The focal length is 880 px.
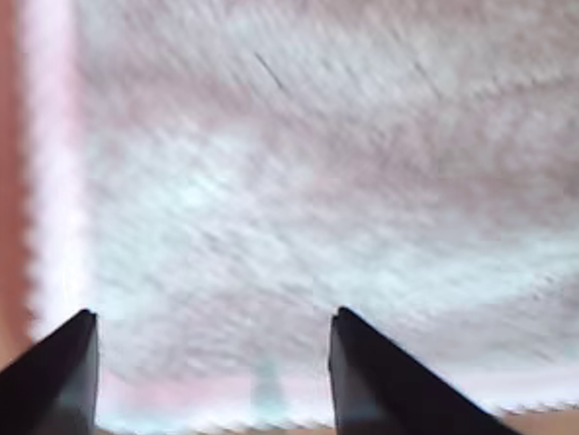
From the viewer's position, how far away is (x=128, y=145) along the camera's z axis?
0.604 feet

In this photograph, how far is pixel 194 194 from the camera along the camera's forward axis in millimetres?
190

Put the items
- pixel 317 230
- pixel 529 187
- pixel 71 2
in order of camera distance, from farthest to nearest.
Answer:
pixel 529 187, pixel 317 230, pixel 71 2

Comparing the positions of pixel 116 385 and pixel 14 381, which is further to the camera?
pixel 116 385

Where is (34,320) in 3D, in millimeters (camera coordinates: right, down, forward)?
(-51, 21, 175)

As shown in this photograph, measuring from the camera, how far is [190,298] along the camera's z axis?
0.189 meters

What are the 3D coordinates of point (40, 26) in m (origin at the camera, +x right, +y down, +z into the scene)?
(-0.051, -0.039, 0.177)

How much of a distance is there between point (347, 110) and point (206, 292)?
53 millimetres

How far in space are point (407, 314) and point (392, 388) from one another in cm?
10.4

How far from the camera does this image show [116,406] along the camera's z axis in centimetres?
18.2

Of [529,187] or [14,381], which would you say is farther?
[529,187]

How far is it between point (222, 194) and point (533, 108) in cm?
8.4

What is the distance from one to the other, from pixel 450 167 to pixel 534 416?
2.49 inches

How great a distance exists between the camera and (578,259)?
0.231 metres

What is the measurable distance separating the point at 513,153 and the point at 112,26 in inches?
4.07

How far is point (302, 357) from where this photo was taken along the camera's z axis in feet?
0.653

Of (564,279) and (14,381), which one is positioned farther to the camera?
(564,279)

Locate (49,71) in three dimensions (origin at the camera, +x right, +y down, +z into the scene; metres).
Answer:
(-0.049, -0.030, 0.177)

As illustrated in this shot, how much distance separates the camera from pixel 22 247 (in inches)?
6.88

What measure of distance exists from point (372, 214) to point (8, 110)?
0.279 feet

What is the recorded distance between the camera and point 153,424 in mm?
185

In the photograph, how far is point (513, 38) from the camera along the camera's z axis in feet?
0.730

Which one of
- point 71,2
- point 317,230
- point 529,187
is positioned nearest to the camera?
point 71,2
